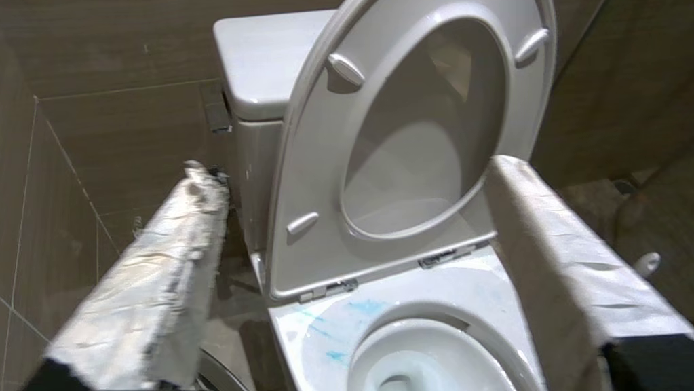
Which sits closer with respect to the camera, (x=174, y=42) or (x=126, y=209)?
(x=174, y=42)

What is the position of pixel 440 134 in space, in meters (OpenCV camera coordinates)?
(0.126, -0.083, 0.604)

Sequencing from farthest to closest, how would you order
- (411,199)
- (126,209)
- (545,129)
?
(545,129) > (126,209) > (411,199)

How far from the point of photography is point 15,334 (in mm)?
446

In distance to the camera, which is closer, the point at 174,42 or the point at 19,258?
the point at 19,258

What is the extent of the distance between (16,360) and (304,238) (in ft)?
1.136

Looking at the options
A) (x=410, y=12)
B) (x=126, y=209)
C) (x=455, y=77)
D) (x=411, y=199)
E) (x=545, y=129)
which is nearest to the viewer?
(x=410, y=12)

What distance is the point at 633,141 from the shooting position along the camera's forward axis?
1352 mm

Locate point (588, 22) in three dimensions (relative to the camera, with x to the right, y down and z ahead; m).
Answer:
(0.458, -0.329, 0.860)

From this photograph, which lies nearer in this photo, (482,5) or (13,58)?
(482,5)

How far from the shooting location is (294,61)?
1.660 ft

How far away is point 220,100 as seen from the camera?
19.66 inches

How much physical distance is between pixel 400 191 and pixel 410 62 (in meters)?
0.219

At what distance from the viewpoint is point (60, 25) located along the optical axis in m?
0.573

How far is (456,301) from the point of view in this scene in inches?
28.00

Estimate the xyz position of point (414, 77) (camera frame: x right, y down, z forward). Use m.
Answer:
(0.072, -0.128, 0.480)

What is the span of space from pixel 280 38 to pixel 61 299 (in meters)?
0.486

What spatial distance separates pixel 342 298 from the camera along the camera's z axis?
0.681m

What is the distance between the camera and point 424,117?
0.559m

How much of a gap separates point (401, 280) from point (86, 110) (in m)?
0.590

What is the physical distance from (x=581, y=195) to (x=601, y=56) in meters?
0.589

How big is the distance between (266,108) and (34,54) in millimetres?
394

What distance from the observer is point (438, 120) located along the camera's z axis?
57.4 centimetres
